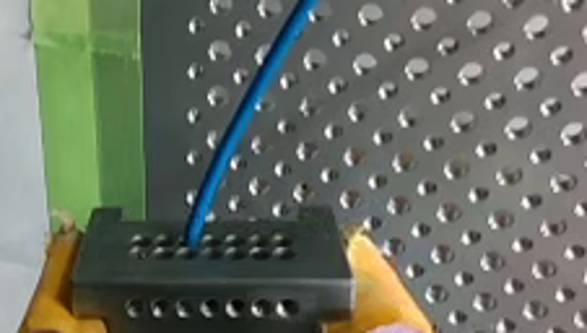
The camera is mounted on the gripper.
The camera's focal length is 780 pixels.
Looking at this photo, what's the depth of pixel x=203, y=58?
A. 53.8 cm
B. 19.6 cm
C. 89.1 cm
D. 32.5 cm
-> D
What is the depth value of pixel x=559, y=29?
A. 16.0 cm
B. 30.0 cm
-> B
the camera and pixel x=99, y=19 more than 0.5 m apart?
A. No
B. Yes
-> A
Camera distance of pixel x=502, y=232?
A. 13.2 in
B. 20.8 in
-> A
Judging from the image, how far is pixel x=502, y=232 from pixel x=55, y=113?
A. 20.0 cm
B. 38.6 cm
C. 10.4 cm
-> A
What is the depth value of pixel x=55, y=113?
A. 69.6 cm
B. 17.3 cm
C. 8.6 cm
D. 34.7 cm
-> D
